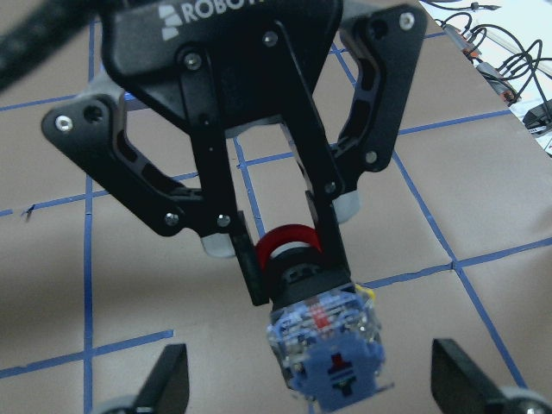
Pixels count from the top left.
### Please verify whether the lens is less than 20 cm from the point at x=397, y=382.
no

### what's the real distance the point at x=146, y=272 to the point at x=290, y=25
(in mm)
Just about 459 mm.

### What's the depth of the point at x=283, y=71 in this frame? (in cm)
About 14.0 cm from the camera.

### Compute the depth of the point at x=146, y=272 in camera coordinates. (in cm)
Roughly 53.2 cm from the viewpoint.

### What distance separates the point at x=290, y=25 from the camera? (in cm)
13.8 cm from the camera.

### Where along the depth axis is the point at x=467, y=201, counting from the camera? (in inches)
23.1 in from the camera.

